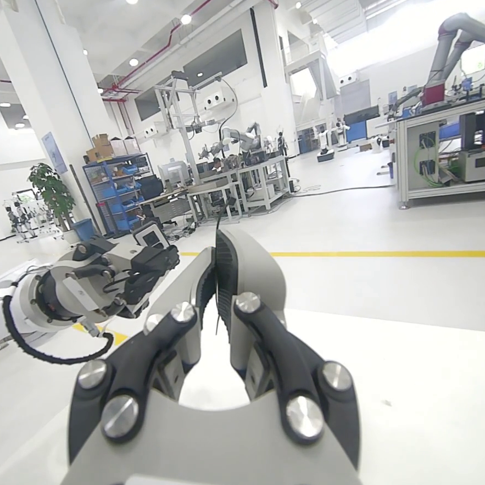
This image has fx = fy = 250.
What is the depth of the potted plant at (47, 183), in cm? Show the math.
Actual size ≈ 104.9 cm
Endpoints: (35, 165), (70, 217)
Apparent size = √((70 − 35)² + (217 − 165)²) = 63 px
Distance = focal length × actual size ÷ apparent size = 250 × 104.9 ÷ 63 = 416.3 cm
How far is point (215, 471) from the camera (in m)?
0.050
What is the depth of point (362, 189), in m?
3.589
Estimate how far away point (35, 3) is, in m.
3.487
